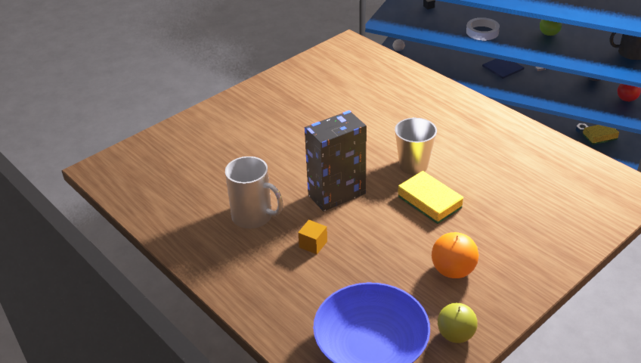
Is the sponge at (430,197) out past 0.8 m from the camera? Return a boolean. true
Depth-wise, which is further back, the box at (335,159) or pixel (630,137)? Reply in plain English. The farther one is pixel (630,137).
How much distance separates the camera from the cube at (312,237)? Reply in plain English. 1.40 m from the camera.
What's the camera depth reading for the bowl at (371,325)? Reply in plain English. I'd say 1.28 m.
